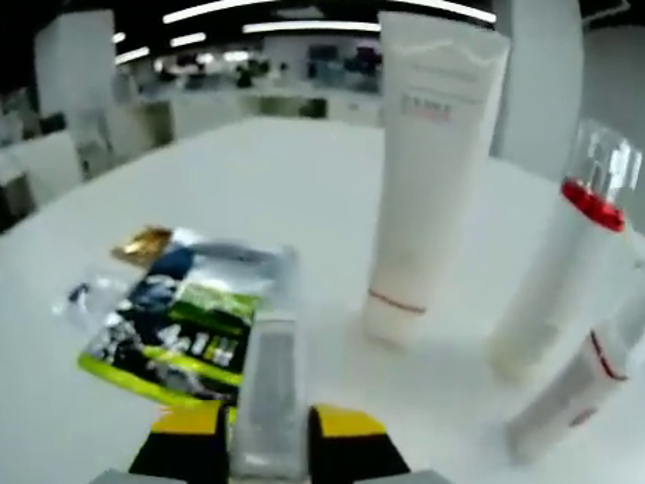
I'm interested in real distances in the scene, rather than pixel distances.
- est. distance the spot at pixel <58, 445> to the spot at pixel <42, 196>: 196 cm
- the spot at pixel <143, 465> camera distance: 5 cm
- camera proximity the spot at pixel <218, 249> vs the spot at pixel <400, 385>: the spot at pixel <400, 385>
